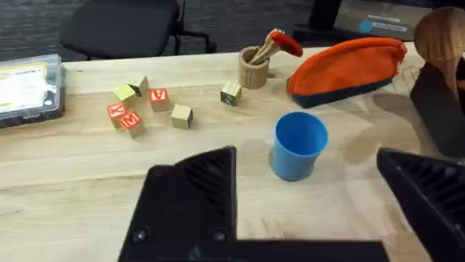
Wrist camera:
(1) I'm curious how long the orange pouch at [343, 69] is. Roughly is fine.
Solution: 233 mm or so.
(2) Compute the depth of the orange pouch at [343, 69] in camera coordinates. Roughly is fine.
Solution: Close to 582 mm.
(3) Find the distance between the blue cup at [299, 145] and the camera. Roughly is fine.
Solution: Approximately 520 mm.
